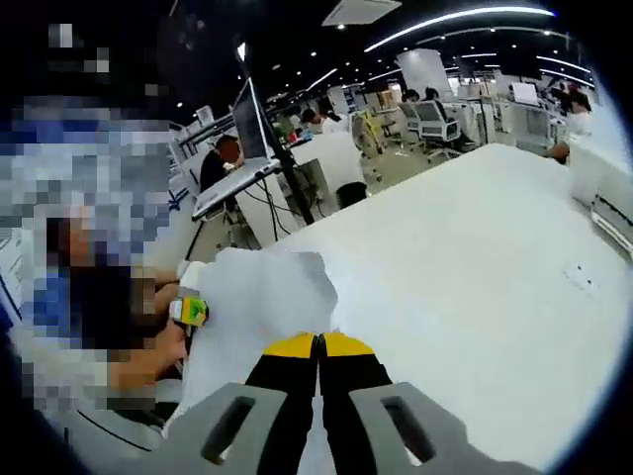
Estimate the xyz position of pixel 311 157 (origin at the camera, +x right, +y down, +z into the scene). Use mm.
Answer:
(-62, -806, 1932)

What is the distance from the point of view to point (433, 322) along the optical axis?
0.148 m

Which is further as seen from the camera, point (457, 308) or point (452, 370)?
point (457, 308)

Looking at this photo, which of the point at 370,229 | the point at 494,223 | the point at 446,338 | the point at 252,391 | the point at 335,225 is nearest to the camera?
the point at 252,391

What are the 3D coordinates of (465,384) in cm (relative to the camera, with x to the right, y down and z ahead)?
(10.7, 10.4, 9.3)

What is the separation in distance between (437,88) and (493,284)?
138.49 inches

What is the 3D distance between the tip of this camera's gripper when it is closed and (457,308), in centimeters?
11.2

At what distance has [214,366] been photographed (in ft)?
0.648

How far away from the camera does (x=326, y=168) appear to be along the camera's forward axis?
6.723 feet

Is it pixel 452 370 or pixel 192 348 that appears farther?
pixel 192 348

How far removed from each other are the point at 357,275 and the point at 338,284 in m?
0.024

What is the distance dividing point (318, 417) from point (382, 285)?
14.3 centimetres

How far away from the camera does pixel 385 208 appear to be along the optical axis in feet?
1.027

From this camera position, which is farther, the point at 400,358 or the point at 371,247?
the point at 371,247

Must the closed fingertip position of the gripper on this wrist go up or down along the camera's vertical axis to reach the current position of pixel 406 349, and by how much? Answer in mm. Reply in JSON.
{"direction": "down", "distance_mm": 34}

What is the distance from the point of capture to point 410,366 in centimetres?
12.8

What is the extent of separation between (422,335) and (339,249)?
0.165 m

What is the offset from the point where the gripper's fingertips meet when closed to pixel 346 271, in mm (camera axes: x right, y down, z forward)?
(24, -17, 117)

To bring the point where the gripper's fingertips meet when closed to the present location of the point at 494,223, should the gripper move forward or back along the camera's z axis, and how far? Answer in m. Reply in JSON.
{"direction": "forward", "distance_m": 0.056}

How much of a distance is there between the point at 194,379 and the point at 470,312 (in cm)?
32.0

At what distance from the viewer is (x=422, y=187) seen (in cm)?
31.0

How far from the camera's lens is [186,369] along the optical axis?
206 millimetres

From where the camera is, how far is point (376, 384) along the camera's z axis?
0.061 meters

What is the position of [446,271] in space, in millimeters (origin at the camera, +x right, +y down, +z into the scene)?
(129, 32, 178)

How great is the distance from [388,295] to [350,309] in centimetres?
4.0

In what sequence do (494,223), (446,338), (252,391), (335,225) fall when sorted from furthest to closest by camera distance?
(335,225) → (494,223) → (446,338) → (252,391)

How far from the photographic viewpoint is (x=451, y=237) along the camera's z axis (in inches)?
8.09
